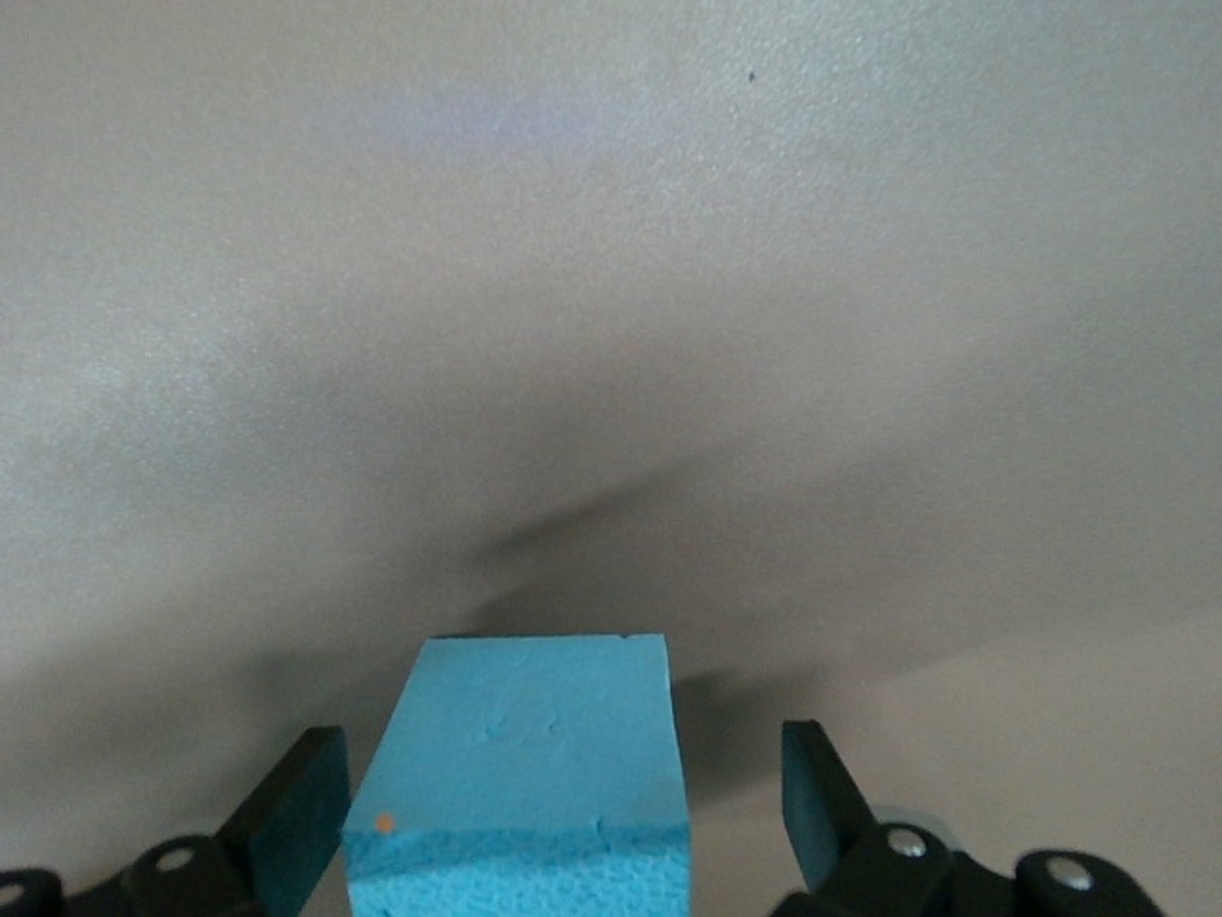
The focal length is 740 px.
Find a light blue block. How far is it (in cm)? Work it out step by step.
Position in the image: (524, 784)
Endpoints: (367, 775), (680, 775)
Size in the image = 680 - 367 = 313 px
Physical size ~ 5.5 cm
Distance = focal length * physical size / size in the image = 740 * 5.5 / 313 = 13.0 cm
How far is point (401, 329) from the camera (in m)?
0.16
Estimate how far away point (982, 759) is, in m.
0.19
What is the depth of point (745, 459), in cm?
16.5
